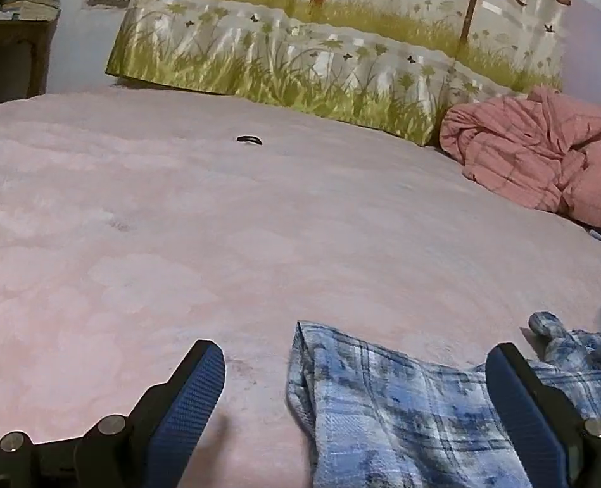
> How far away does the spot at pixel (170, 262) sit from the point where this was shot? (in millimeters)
about 305 millimeters
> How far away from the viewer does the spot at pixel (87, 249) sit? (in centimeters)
about 28.9 centimeters
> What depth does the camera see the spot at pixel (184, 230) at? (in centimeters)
about 36.2 centimeters
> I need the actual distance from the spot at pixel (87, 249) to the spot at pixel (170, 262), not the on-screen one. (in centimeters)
about 7.4 centimeters
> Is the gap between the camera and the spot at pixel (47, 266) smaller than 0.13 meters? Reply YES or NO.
NO
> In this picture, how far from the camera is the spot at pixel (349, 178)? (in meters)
about 0.663 meters
